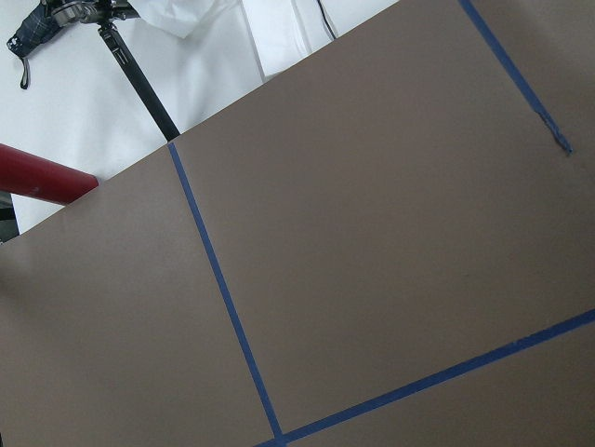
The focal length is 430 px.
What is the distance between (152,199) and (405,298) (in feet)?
1.157

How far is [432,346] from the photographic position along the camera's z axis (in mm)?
446

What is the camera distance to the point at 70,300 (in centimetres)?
60.3

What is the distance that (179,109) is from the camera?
0.710 meters

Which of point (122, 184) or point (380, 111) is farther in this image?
point (122, 184)

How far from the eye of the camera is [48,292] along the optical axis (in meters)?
0.617

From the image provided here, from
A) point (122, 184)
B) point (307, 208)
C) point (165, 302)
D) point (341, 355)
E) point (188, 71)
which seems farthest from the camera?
point (188, 71)

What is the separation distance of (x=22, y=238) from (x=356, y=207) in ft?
1.655

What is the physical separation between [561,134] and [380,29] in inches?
9.14

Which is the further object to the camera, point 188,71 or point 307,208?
point 188,71

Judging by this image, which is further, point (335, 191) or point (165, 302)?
point (165, 302)

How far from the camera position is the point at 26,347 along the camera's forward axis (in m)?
0.616

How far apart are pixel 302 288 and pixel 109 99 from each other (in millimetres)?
520

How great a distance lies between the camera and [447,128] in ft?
1.548

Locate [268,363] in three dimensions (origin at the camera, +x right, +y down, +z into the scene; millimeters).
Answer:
(-34, 159, 500)

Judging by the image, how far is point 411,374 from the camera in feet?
1.473

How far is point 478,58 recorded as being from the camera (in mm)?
472

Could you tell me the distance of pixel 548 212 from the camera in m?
0.430

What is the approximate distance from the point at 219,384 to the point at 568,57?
0.524 m

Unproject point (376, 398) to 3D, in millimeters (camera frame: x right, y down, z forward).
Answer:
(82, 181, 457)

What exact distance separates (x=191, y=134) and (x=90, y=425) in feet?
1.323

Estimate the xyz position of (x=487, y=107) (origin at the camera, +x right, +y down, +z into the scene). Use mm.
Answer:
(203, -126, 462)

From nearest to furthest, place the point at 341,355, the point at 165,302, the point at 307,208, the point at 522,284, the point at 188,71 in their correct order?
the point at 522,284, the point at 341,355, the point at 307,208, the point at 165,302, the point at 188,71
